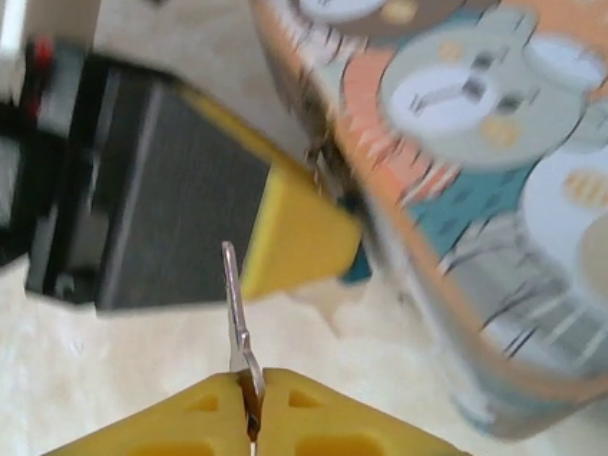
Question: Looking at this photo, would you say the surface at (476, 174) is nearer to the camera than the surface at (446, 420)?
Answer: Yes.

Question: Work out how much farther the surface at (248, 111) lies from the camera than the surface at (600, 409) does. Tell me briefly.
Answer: Close to 10.1 centimetres.

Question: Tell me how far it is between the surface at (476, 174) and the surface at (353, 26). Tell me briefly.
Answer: Just about 5.6 centimetres.

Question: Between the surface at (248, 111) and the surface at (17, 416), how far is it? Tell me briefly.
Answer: Roughly 19.2 centimetres in a straight line.

